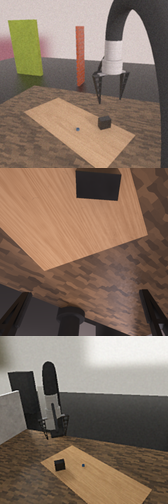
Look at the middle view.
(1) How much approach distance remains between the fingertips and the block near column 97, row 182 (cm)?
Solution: 11.6 cm.
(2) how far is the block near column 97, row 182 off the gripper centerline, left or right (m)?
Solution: Right: 0.012 m.
